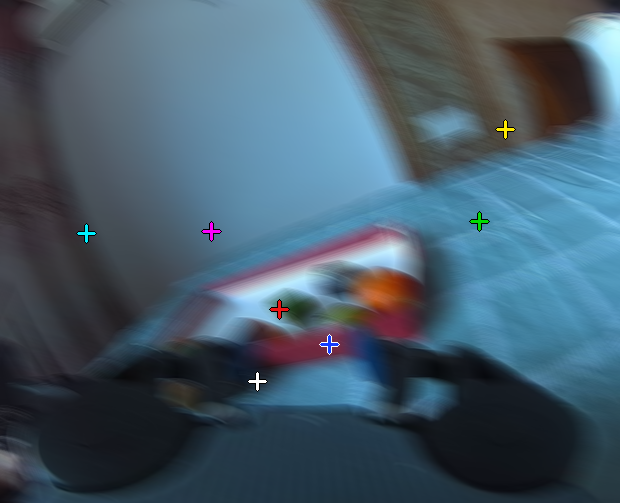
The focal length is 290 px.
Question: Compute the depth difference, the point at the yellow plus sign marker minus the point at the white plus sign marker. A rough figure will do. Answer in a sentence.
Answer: It's 57 centimeters farther away.

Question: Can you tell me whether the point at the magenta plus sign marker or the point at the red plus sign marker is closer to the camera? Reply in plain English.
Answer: The point at the red plus sign marker, I think.

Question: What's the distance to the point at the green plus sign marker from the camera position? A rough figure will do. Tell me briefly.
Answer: Roughly 32 centimeters from the viewpoint.

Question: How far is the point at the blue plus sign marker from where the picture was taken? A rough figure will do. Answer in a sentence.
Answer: That's 21 centimeters.

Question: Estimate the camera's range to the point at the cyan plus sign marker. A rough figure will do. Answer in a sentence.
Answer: It's 100 centimeters away.

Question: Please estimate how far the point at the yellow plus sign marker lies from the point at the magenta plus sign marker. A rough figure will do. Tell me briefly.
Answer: 116 centimeters or so.

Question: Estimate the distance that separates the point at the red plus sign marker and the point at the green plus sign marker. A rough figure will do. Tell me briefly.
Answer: About 27 centimeters, straight-line.

